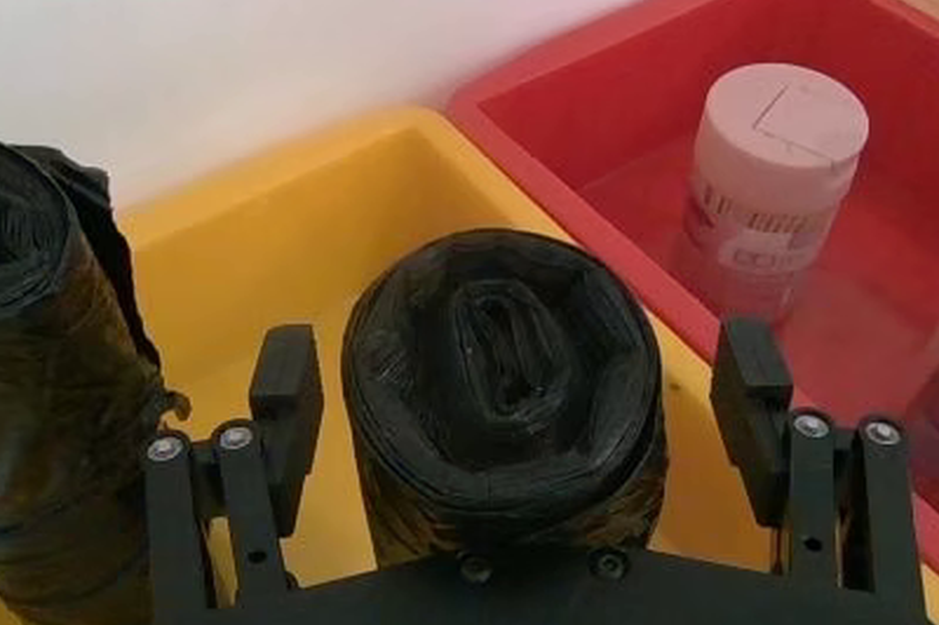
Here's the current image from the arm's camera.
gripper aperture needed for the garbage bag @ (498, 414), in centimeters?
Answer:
4.8 cm
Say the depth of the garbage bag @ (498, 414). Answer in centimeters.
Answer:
13.3 cm
